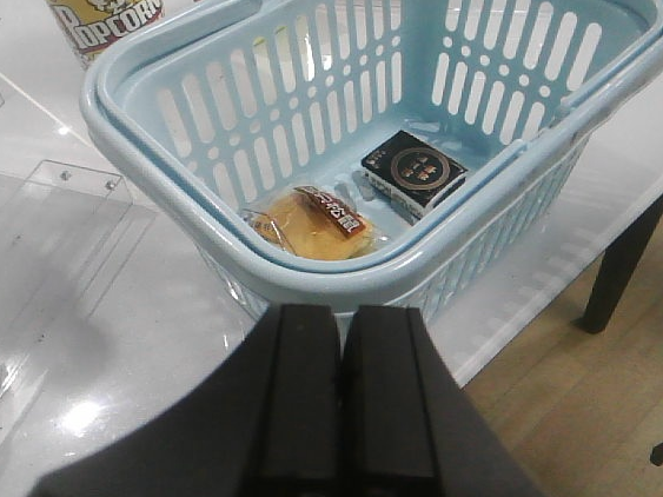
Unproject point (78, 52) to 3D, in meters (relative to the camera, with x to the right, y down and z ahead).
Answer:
(-0.244, -0.189, 0.557)

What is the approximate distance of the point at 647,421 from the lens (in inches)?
43.56

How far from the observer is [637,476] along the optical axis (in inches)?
41.36

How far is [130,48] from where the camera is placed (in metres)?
0.330

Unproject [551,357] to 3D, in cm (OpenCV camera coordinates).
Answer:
(45.1, 22.2, 119.2)

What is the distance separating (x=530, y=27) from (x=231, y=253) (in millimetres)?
298

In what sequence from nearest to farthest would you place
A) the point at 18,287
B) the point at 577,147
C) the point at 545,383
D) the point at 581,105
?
the point at 581,105, the point at 577,147, the point at 18,287, the point at 545,383

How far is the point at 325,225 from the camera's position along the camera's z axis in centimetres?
41.3

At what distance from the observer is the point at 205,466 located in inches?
2.69

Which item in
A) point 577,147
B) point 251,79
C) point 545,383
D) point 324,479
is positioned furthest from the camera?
point 545,383

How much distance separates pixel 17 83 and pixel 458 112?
46.9 centimetres

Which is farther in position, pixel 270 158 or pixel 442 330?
pixel 270 158

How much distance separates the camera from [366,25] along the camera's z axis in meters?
0.445

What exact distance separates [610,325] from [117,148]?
1.188 metres

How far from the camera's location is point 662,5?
13.04 inches

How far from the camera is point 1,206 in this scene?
0.518 meters

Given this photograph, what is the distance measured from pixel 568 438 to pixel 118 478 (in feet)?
3.861

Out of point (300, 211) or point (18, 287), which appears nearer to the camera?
point (300, 211)

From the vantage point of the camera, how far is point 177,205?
260mm

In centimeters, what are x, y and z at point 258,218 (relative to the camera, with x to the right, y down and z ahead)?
(-5.3, -2.2, 41.9)

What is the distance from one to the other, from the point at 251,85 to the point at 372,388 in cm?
34.8

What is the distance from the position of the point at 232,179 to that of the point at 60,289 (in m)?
0.161

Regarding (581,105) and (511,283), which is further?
(511,283)
